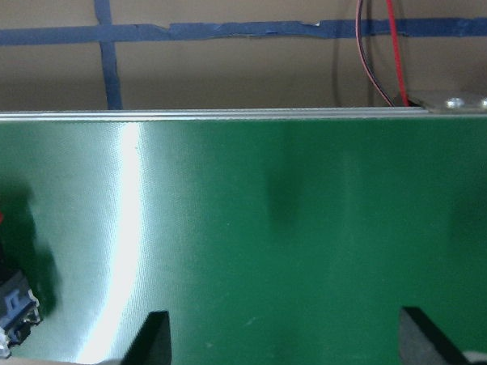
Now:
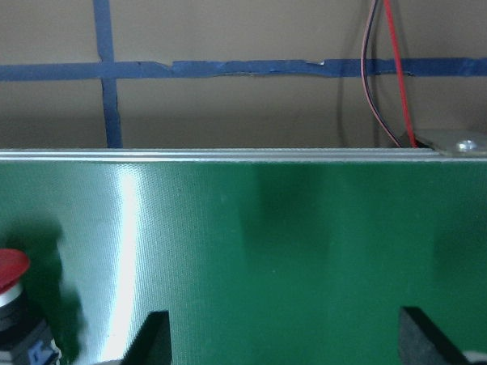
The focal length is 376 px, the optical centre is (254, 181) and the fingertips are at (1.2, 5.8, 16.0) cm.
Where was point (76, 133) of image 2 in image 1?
[76, 97]
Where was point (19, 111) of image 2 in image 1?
[19, 75]
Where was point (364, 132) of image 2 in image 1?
[359, 94]
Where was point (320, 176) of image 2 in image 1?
[315, 135]
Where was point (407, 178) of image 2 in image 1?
[400, 136]
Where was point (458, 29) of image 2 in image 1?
out of view
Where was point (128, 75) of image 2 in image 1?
[126, 38]
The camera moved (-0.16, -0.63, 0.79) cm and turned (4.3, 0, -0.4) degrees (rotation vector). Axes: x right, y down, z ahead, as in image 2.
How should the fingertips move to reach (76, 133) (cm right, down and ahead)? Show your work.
Same point in image 1: (76, 97)
Lens distortion: small
Without the rotation = (76, 97) rotated by (-4.3, 0, 0.4) degrees = (79, 125)
Parallax in y = 125 - 133 = -8 px, too small to triangulate
Depth ≈ 24.3 cm
Right of the camera = (x - centre x) * depth / focal length = (76 - 254) * 24.3 / 376 = -11.5 cm
Down from the camera = (y - centre y) * depth / focal length = (133 - 181) * 24.3 / 376 = -3.1 cm
From the fingertips = (right, down, depth) - fingertips = (-11.5, -3.1, 24.3) - (1.2, 5.8, 16.0) = (-12.7, -8.9, 8.3) cm
Between the fingers? no
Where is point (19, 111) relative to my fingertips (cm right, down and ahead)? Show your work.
Same point in image 1: (19, 75)
Lens distortion: small
Without the rotation = (19, 75) rotated by (-4.3, 0, 0.4) degrees = (24, 103)
Parallax in y = 103 - 111 = -8 px, too small to triangulate
Depth ≈ 24.4 cm
Right of the camera = (x - centre x) * depth / focal length = (19 - 254) * 24.4 / 376 = -15.2 cm
Down from the camera = (y - centre y) * depth / focal length = (111 - 181) * 24.4 / 376 = -4.5 cm
From the fingertips = (right, down, depth) - fingertips = (-15.2, -4.5, 24.4) - (1.2, 5.8, 16.0) = (-16.4, -10.3, 8.4) cm
Between the fingers? no
